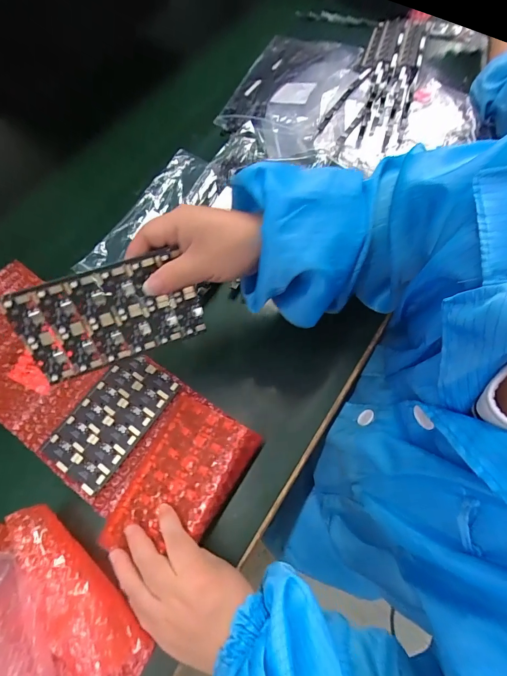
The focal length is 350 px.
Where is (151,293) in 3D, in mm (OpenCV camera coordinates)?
(-77, -33, 261)

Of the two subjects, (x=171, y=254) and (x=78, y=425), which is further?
(x=78, y=425)

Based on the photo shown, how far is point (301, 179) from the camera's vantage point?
251 millimetres

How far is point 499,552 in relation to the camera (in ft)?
0.608

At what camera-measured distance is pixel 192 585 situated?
264 millimetres

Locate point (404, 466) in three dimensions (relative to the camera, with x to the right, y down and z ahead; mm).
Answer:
(116, 98, 266)

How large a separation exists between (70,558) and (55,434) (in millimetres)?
121

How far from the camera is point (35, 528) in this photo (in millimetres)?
292

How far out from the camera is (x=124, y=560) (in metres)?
0.287

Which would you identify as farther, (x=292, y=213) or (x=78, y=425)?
(x=78, y=425)

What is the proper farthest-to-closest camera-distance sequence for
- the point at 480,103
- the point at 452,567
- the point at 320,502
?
1. the point at 480,103
2. the point at 320,502
3. the point at 452,567

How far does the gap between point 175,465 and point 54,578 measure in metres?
0.120

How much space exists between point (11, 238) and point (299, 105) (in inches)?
20.48

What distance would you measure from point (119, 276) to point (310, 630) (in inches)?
11.01

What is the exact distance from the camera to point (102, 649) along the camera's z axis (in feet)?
0.844

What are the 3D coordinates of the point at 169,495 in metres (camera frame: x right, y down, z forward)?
(-0.075, 0.140, 0.310)

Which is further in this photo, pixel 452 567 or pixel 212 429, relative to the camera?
pixel 212 429

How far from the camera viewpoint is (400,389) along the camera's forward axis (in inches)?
12.36

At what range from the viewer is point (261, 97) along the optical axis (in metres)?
0.525

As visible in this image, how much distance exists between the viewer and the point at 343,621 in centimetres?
26.0

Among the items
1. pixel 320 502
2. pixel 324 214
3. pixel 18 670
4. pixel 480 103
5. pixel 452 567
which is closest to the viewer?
pixel 452 567

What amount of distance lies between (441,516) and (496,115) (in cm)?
53.9

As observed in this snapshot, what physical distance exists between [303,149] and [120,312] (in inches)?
14.18
